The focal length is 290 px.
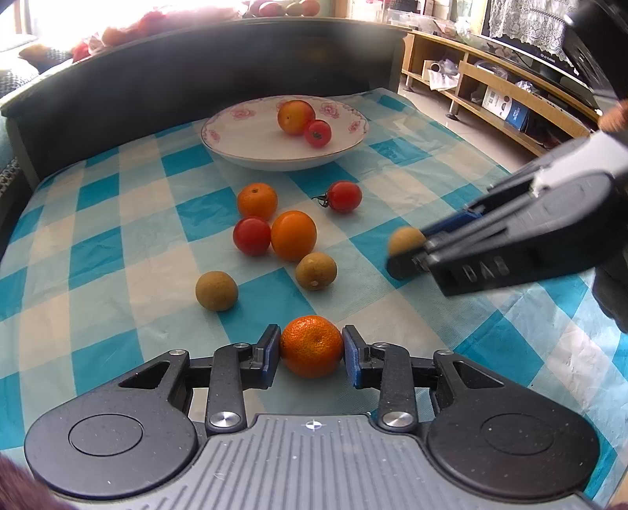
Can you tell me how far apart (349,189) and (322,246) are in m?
0.05

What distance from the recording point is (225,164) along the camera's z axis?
0.912ft

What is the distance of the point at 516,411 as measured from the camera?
0.05 m

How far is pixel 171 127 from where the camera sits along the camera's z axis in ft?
1.09

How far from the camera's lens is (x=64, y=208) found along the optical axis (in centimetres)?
22.6

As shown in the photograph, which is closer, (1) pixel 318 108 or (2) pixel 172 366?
(2) pixel 172 366

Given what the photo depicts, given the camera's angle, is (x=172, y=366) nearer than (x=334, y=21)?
Yes

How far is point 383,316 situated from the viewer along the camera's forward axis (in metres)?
0.17

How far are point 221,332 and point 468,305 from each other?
0.16 metres

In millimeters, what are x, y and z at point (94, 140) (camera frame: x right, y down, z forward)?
(-292, -166, 285)

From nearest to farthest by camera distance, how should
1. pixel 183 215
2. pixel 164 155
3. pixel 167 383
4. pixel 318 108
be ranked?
1. pixel 167 383
2. pixel 183 215
3. pixel 164 155
4. pixel 318 108

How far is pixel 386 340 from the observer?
162 millimetres

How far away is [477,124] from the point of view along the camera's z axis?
1.10 m

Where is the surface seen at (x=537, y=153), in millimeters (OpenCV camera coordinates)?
(812, -400, 769)

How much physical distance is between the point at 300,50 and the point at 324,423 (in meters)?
0.43

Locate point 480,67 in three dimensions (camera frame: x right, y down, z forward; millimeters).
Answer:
(681, -801, 843)

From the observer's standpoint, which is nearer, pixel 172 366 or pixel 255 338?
pixel 172 366

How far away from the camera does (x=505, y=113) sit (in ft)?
2.91

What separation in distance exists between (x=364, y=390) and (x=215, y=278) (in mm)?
103

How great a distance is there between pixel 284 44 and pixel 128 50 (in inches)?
8.01

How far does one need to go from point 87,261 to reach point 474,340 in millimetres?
287

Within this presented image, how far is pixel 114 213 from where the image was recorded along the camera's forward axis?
0.22m

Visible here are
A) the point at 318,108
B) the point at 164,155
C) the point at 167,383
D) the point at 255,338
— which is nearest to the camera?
the point at 167,383
